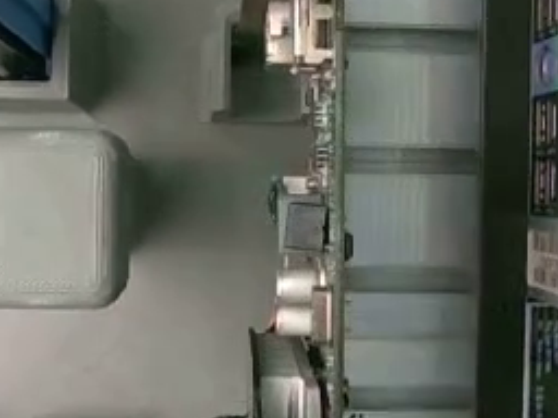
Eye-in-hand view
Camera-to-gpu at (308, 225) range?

about 15.2 cm

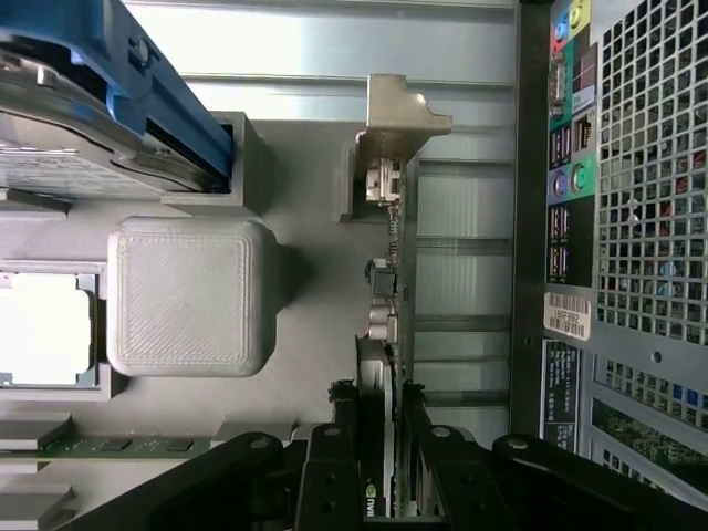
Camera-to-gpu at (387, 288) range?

about 14.9 cm

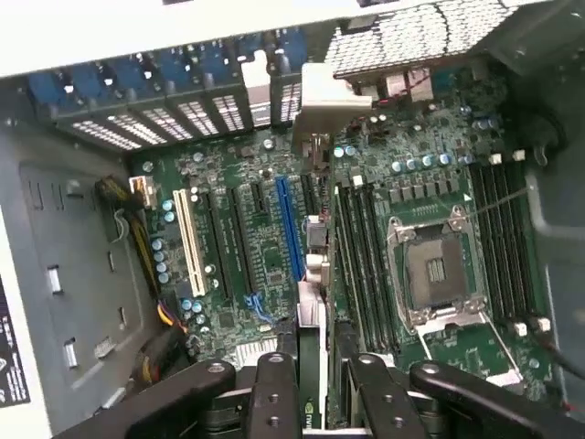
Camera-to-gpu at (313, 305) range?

about 14.6 cm

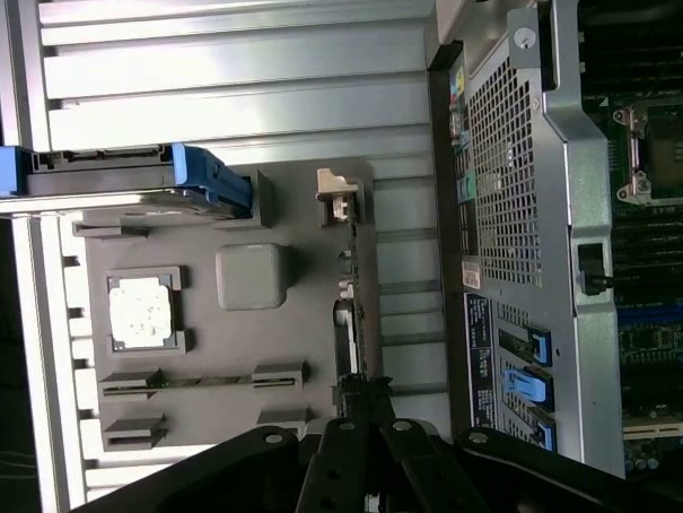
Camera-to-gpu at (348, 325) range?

about 25.7 cm

